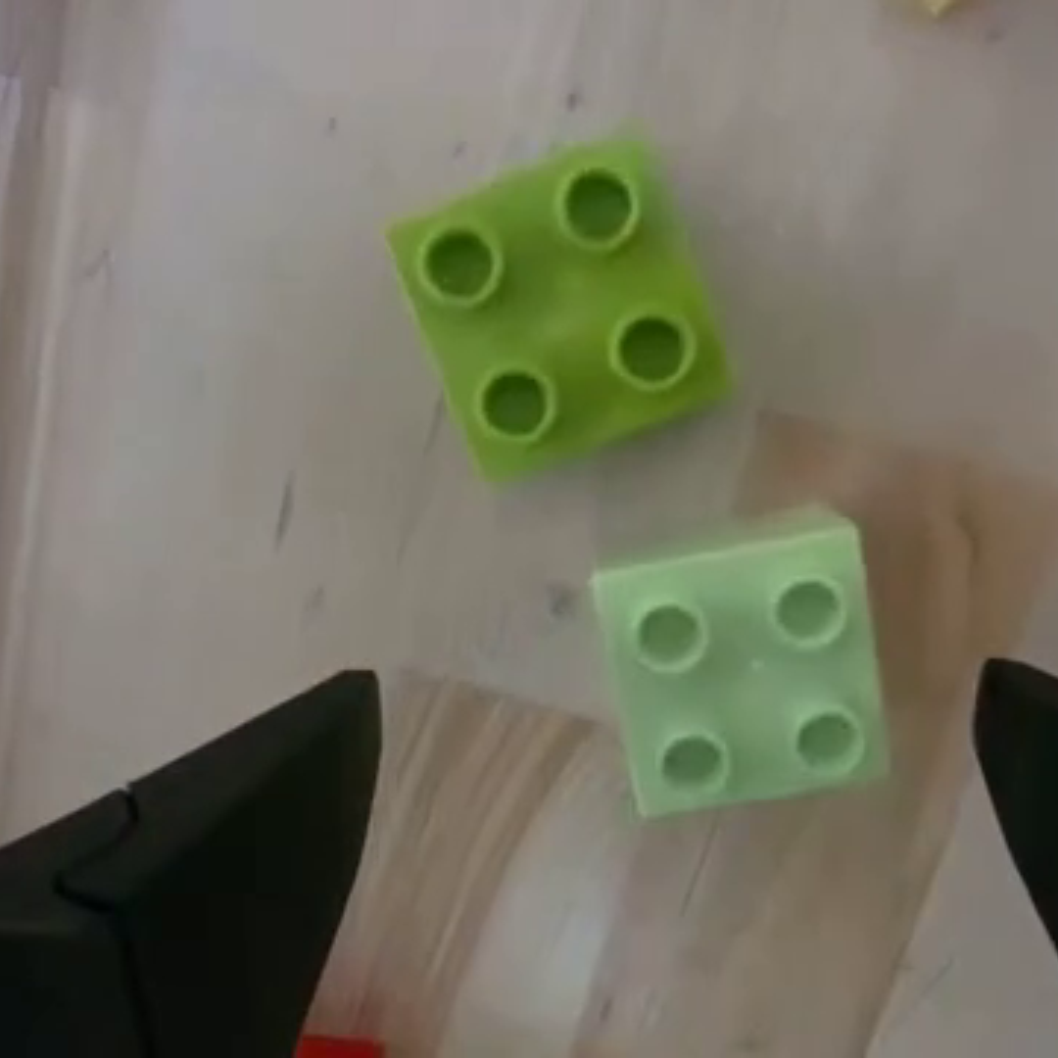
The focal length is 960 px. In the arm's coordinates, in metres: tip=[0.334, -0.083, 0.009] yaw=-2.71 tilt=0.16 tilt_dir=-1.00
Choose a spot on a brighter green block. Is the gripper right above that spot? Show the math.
Brighter green block: at (556, 312)
Where the gripper would land: (678, 690)
Error right in the image ≈ -0.014 m
Error up in the image ≈ 0.045 m
Image right, in the arm's axes = (cos(yaw), sin(yaw)) = (cos(-2.71), sin(-2.71)) = (-0.908, -0.418)
Image up, in the arm's axes = (-sin(yaw), cos(yaw)) = (0.418, -0.908)
Move = error right × image right + error up × image up = -0.014 × (-0.908, -0.418) + 0.045 × (0.418, -0.908) = (0.032, -0.035) m
Target = tip + move = (0.334, -0.083) + (0.032, -0.035) = (0.366, -0.118) m
Distance to move = √(0.032² + (-0.035)²) = 0.047 m
Lined up (within 0.02 m)? 0.047 ≥ 0.02, so no
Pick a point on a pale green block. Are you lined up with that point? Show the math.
Pale green block: at (736, 662)
Where the gripper would land: (678, 690)
Error right in the image ≈ 0.007 m
Error up in the image ≈ 0.003 m
Image right, in the arm's axes = (cos(yaw), sin(yaw)) = (cos(-2.71), sin(-2.71)) = (-0.908, -0.418)
Image up, in the arm's axes = (-sin(yaw), cos(yaw)) = (0.418, -0.908)
Move = error right × image right + error up × image up = 0.007 × (-0.908, -0.418) + 0.003 × (0.418, -0.908) = (-0.005, -0.006) m
Target = tip + move = (0.334, -0.083) + (-0.005, -0.006) = (0.329, -0.089) m
Distance to move = √((-0.005)² + (-0.006)²) = 0.008 m
Lined up (within 0.02 m)? 0.008 < 0.02, so yes
